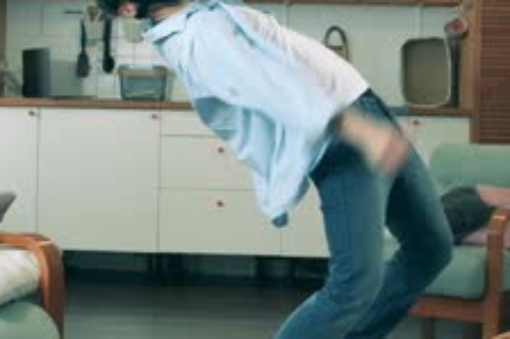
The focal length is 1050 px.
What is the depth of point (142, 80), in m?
5.957
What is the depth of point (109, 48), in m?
6.305
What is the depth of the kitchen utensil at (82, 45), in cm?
628.1
